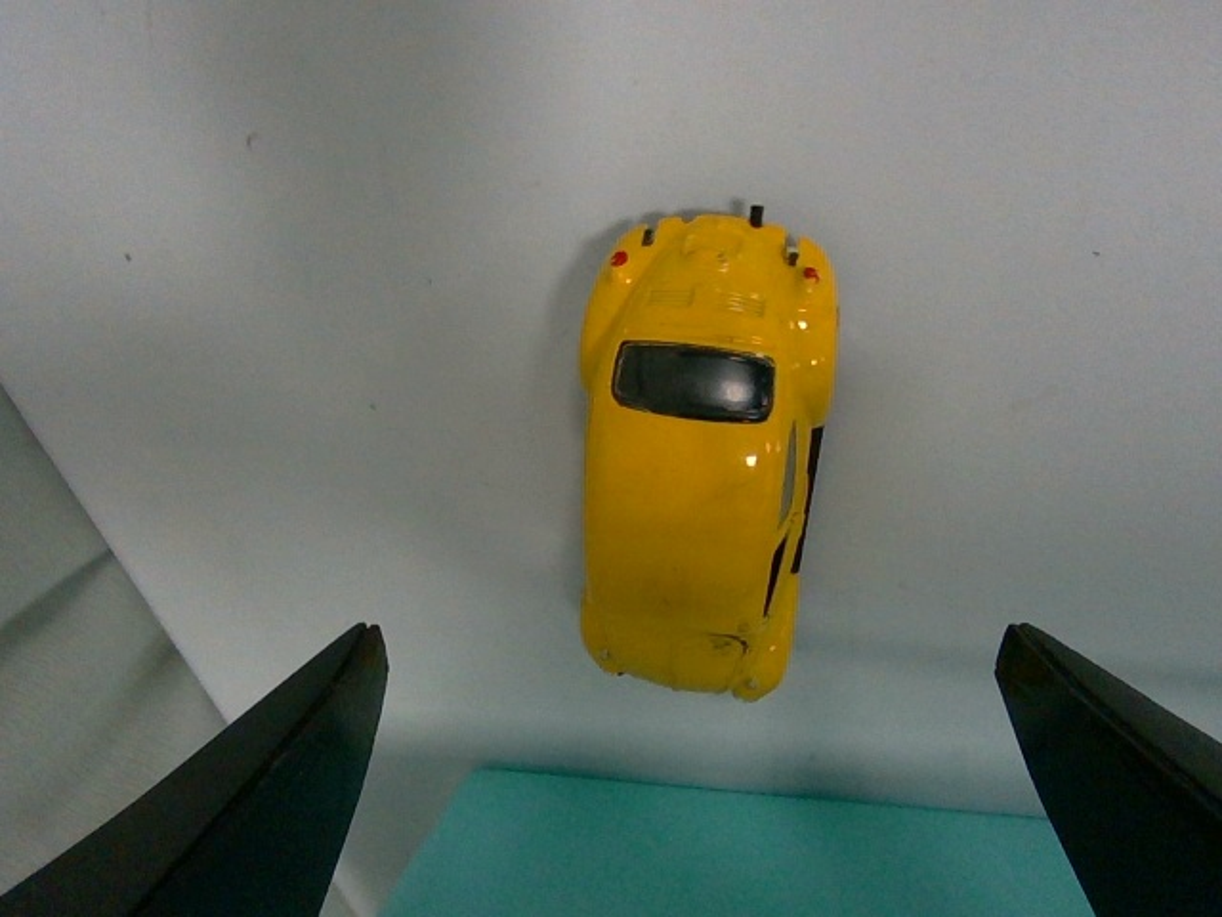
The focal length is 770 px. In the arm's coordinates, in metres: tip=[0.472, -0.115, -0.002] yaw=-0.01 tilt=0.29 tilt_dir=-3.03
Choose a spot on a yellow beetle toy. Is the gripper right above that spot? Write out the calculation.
Yellow beetle toy: pixel (697, 480)
Going straight down, the gripper lands at: (713, 516)
Error right in the image ≈ -0.003 m
Error up in the image ≈ 0.006 m
Image right, in the arm's axes = (cos(yaw), sin(yaw)) = (cos(-0.01), sin(-0.01)) = (1.000, -0.010)
Image up, in the arm's axes = (-sin(yaw), cos(yaw)) = (0.010, 1.000)
Move = error right * image right + error up * image up = -0.003 * (1.000, -0.010) + 0.006 * (0.010, 1.000) = (-0.003, 0.006) m
New position = tip + move = (0.472, -0.115) + (-0.003, 0.006) = (0.469, -0.109) m
Distance to move = sqrt((-0.003)^2 + 0.006^2) = 0.007 m
Lined up (within 0.02 m)? 0.007 < 0.02, so yes
